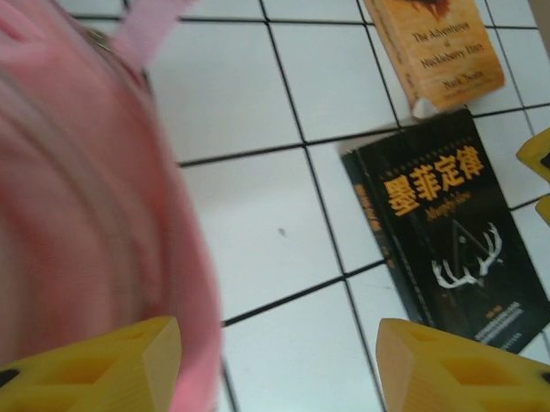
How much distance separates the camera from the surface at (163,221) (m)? Around 0.20 m.
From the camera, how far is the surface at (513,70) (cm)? Around 40 cm.
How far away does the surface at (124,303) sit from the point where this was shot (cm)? Around 18 cm.
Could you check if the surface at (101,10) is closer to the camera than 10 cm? No.
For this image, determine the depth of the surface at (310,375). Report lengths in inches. Around 9 in.
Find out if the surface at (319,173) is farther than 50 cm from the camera No.
